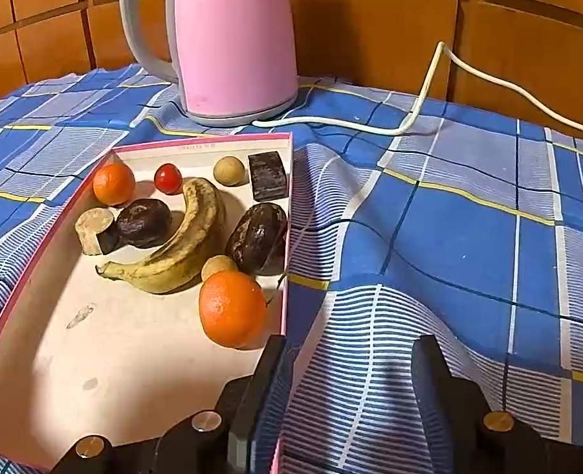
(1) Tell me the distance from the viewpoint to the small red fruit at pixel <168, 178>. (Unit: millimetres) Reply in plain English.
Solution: The camera is separated from the small red fruit at pixel <168, 178> by 332 millimetres.
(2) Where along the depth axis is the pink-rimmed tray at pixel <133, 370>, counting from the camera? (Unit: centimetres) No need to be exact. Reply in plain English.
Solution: The camera sees the pink-rimmed tray at pixel <133, 370> at a depth of 21 centimetres.
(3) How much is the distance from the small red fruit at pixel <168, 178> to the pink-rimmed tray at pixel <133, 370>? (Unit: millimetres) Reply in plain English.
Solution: Going straight from the small red fruit at pixel <168, 178> to the pink-rimmed tray at pixel <133, 370> covers 176 millimetres.
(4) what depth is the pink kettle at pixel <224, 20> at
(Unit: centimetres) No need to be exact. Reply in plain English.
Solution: The pink kettle at pixel <224, 20> has a depth from the camera of 37 centimetres.
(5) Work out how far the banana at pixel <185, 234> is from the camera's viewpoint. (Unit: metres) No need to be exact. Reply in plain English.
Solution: The estimated depth of the banana at pixel <185, 234> from the camera is 0.26 metres.
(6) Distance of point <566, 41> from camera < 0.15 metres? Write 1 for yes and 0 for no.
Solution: 0
